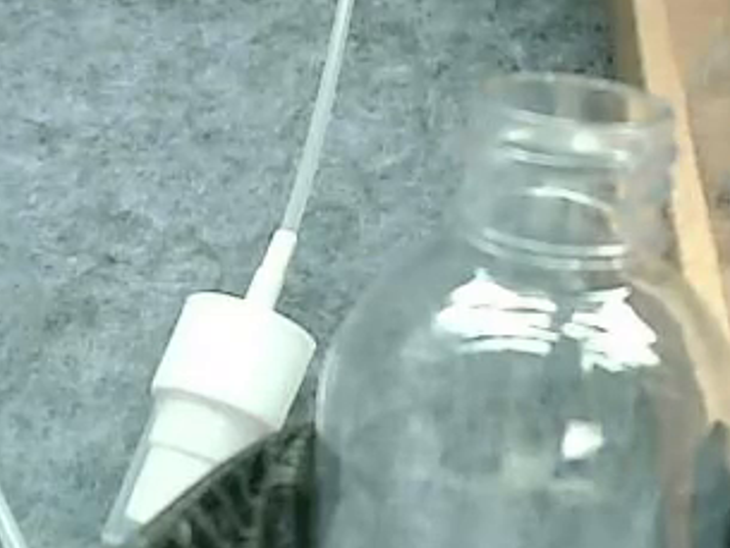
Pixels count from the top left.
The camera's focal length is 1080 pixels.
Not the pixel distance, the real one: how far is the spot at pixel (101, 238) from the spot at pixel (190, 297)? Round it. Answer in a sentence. As the crow flies, the spot at pixel (101, 238) to the spot at pixel (190, 297) is 0.02 m.
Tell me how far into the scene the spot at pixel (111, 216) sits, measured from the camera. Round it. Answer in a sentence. The estimated depth of the spot at pixel (111, 216) from the camera is 0.21 m.
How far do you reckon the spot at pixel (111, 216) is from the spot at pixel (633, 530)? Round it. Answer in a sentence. Going straight from the spot at pixel (111, 216) to the spot at pixel (633, 530) covers 0.14 m.
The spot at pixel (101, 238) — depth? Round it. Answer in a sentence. In camera coordinates, the spot at pixel (101, 238) has a depth of 0.21 m.
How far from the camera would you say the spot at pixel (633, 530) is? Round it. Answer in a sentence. From the viewpoint of this photo, the spot at pixel (633, 530) is 0.10 m away.
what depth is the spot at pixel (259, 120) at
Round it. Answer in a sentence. The spot at pixel (259, 120) appears at a camera distance of 0.22 m.
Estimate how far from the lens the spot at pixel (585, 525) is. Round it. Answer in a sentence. The spot at pixel (585, 525) has a depth from the camera of 0.10 m.
